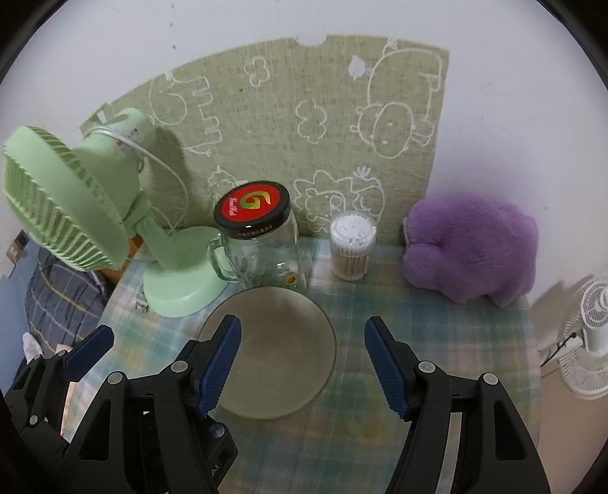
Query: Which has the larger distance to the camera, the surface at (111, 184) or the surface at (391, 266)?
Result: surface at (391, 266)
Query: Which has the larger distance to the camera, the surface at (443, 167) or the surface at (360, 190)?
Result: surface at (360, 190)
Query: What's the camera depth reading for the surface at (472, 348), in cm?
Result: 21.8
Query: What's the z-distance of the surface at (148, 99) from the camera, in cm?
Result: 21.6
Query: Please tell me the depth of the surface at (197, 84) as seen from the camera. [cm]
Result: 20.3
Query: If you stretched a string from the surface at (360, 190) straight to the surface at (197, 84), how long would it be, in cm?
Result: 25.2
